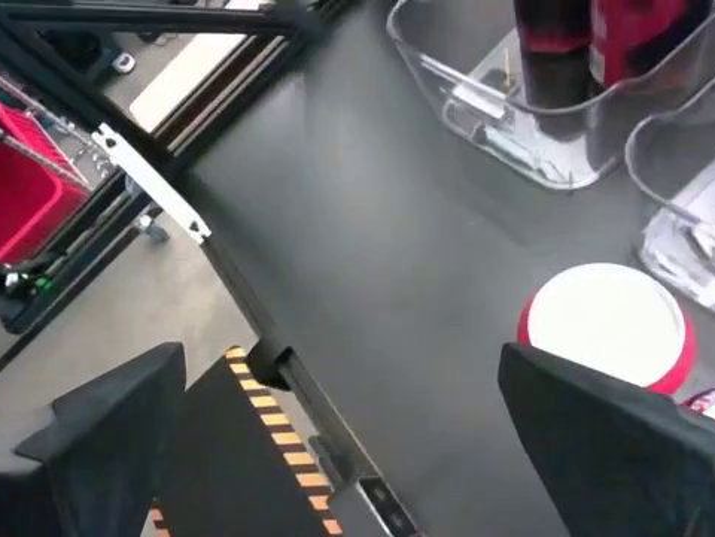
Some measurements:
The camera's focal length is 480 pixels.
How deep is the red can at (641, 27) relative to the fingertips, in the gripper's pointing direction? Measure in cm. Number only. 23
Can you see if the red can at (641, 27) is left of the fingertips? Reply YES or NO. NO
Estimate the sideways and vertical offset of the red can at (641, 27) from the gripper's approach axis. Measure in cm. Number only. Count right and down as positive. (20, -9)
